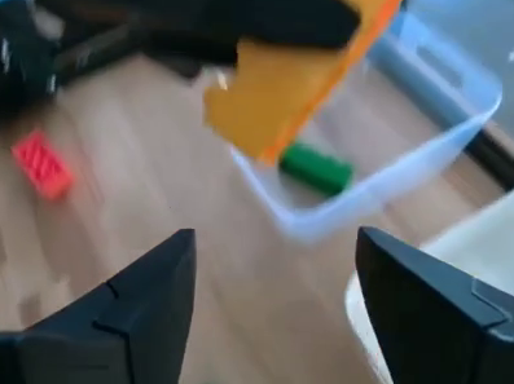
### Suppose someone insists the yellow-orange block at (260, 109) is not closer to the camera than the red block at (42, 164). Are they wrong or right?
Wrong.

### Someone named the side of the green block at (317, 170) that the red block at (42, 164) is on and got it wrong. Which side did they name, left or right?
Right.

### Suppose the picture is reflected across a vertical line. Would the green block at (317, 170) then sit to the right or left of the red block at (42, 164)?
Left.

